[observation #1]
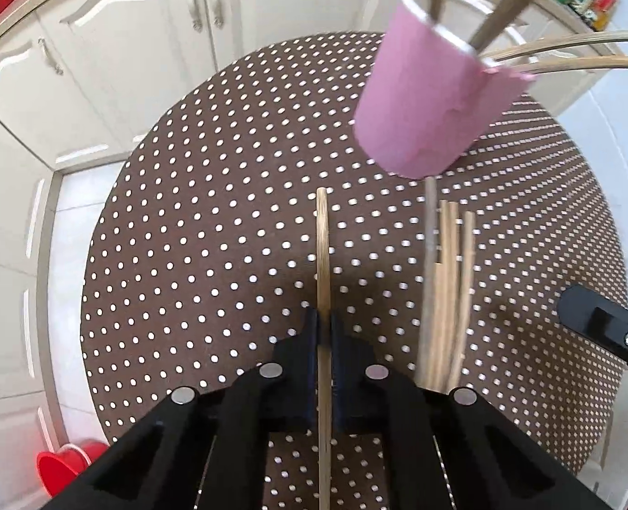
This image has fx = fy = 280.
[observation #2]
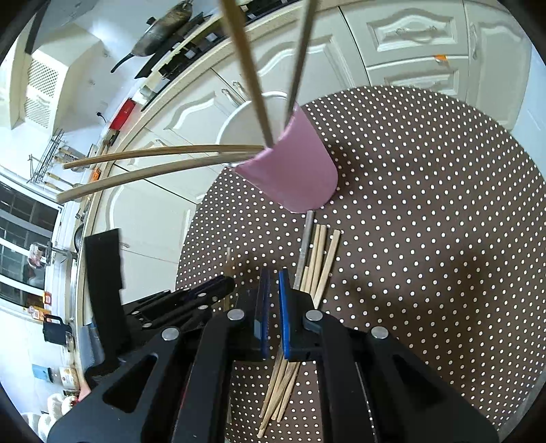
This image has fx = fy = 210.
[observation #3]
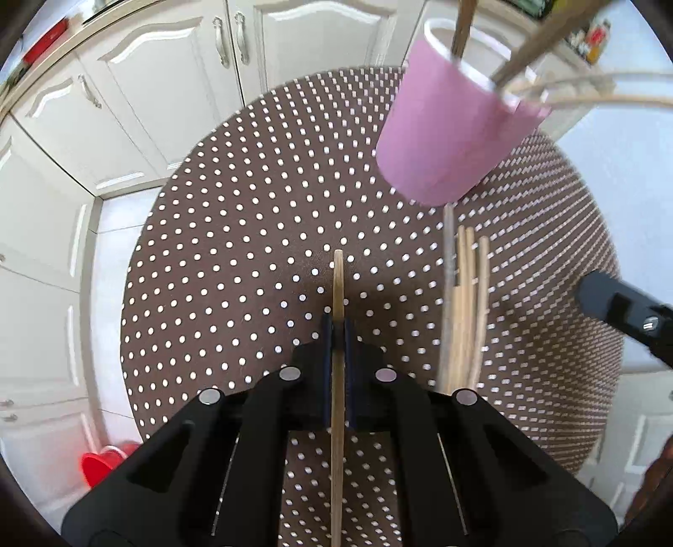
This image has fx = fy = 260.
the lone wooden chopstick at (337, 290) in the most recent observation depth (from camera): 0.145 meters
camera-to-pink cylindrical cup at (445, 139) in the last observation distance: 0.114 meters
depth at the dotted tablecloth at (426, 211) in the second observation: 0.161 meters
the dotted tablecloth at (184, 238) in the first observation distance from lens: 0.159 meters
